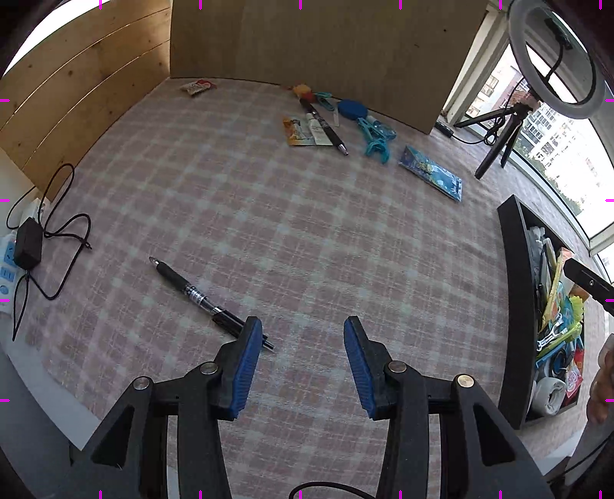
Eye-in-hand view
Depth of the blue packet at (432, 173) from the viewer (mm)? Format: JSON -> {"value_mm": 292}
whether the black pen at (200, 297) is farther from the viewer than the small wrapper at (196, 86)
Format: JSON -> {"value": false}
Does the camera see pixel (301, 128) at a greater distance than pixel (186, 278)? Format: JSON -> {"value": true}
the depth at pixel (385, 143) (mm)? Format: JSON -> {"value_mm": 291}
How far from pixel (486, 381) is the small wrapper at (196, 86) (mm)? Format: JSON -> {"value_mm": 642}
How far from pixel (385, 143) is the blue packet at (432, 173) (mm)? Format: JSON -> {"value_mm": 82}
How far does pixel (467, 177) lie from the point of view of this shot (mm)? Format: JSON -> {"value_mm": 318}
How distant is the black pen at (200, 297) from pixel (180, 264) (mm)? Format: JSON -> {"value_mm": 46}
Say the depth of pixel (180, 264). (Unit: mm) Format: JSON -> {"value_mm": 205}
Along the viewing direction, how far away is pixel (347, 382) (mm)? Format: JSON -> {"value_mm": 185}
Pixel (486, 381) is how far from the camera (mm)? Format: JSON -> {"value_mm": 194}
